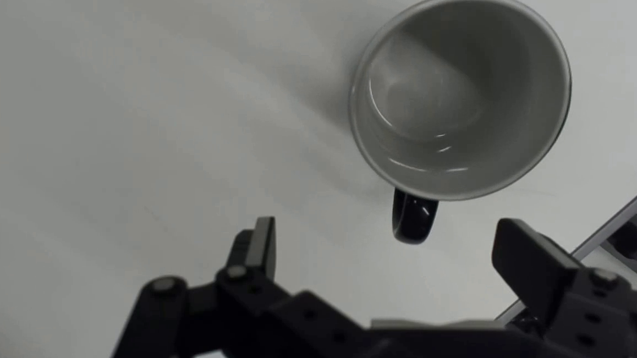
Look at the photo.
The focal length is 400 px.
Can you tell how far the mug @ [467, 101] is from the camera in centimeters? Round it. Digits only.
26
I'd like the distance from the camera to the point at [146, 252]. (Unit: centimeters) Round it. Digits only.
33
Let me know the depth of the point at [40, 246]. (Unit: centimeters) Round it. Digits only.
35
